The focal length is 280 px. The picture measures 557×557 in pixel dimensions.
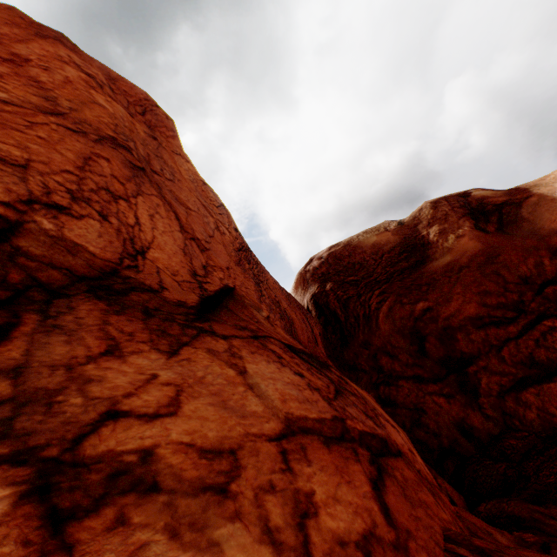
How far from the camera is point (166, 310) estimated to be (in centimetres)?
398

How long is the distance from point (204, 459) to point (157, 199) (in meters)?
5.29

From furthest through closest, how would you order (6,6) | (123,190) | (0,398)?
(6,6)
(123,190)
(0,398)

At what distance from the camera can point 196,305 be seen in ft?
15.2

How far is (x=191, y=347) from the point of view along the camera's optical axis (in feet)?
10.6

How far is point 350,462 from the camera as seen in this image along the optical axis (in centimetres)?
250

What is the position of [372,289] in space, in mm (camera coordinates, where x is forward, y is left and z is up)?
(12602, -4233, -492)

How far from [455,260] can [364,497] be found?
11296 millimetres

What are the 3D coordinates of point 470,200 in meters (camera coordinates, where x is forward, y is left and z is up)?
(12.48, -8.60, 3.49)

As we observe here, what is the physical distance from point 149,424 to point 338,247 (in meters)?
14.2

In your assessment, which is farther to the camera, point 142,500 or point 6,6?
point 6,6

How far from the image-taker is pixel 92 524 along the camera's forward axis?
136 centimetres

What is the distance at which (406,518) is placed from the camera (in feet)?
7.58

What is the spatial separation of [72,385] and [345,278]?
12.8m

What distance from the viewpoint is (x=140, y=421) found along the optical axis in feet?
6.61

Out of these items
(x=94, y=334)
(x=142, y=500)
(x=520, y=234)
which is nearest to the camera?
(x=142, y=500)

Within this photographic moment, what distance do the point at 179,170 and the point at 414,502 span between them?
9.35 metres

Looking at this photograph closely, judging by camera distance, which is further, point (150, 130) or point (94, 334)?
point (150, 130)

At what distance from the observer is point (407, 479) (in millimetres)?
2912

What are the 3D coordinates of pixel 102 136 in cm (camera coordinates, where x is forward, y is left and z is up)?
(557, 353, 285)

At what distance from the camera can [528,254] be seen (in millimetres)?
9734

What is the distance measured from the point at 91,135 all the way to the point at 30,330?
450 centimetres

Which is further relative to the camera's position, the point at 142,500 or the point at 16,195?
the point at 16,195
